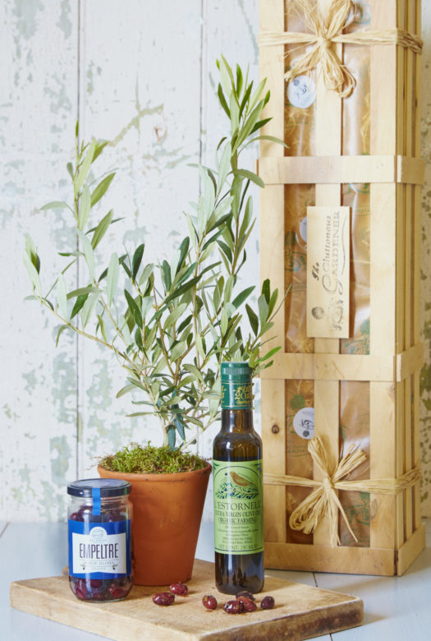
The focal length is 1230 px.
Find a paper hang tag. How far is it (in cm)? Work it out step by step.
Location: (328, 271)
Endpoints: (327, 207), (328, 337)
Apparent size = √((328 - 327)² + (337 - 207)²) = 130 px
Actual size ≈ 15.3 cm
Distance = focal length × actual size / apparent size = 1230 × 15.3 / 130 = 144.8 cm
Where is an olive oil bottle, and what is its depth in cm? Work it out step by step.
Location: (237, 487)
Endpoints: (236, 362), (239, 591)
Apparent size = √((239 - 236)² + (591 - 362)²) = 229 px
Actual size ≈ 23.9 cm
Distance = focal length × actual size / apparent size = 1230 × 23.9 / 229 = 128.4 cm
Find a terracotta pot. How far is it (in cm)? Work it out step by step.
Location: (164, 523)
Endpoints: (161, 584), (167, 474)
Apparent size = √((167 - 161)² + (584 - 474)²) = 110 px
Actual size ≈ 11.9 cm
Distance = focal length × actual size / apparent size = 1230 × 11.9 / 110 = 133.1 cm
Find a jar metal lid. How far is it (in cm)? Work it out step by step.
Location: (100, 485)
Endpoints: (67, 487), (130, 486)
Apparent size = √((130 - 67)² + (487 - 486)²) = 63 px
Actual size ≈ 6.4 cm
Distance = focal length × actual size / apparent size = 1230 × 6.4 / 63 = 125.0 cm
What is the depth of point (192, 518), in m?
1.350
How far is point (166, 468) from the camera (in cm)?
134.4
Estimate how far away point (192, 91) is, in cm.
170.7
